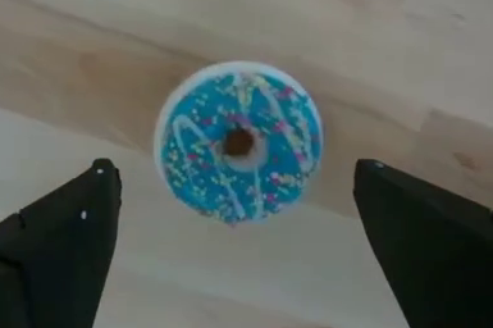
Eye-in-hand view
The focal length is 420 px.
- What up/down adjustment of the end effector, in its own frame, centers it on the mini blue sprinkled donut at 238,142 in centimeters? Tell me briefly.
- About 0.6 centimeters up.
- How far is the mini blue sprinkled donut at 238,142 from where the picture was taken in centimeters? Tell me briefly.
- Approximately 11.3 centimeters.
